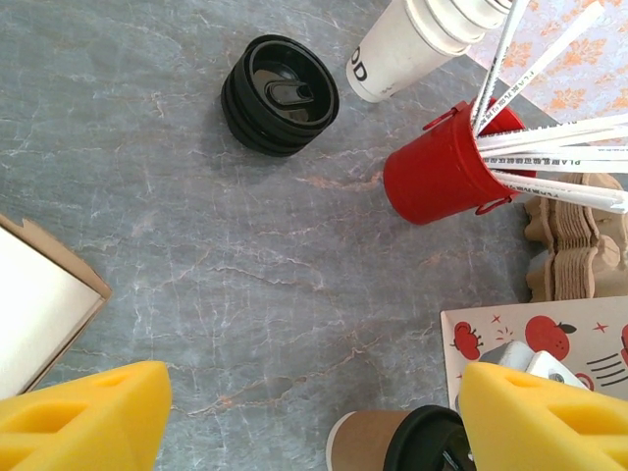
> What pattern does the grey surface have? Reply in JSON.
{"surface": "grey", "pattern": "marbled with pale veins"}
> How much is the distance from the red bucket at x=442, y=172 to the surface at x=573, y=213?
8.8 in
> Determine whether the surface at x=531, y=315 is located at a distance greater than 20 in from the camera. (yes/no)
No
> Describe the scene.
A grey marbled surface holds a black lid-like object, a stack of white paper cups, a red bucket full of white paper-wrapped sticks, and some egg-carton-like cardboard. A brown cup with a black lid lies near the bottom, beside a board with red fruit drawings, and a cardboard box edge shows at the left. Two yellow gripper fingers reach in from the bottom corners.
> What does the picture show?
It shows a gripper's view from above of a grey marbled surface with cups, a black lid-like object, a red bucket of wrapped sticks and some cardboard items.
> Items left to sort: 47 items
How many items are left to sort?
There are 47 items left to sort.
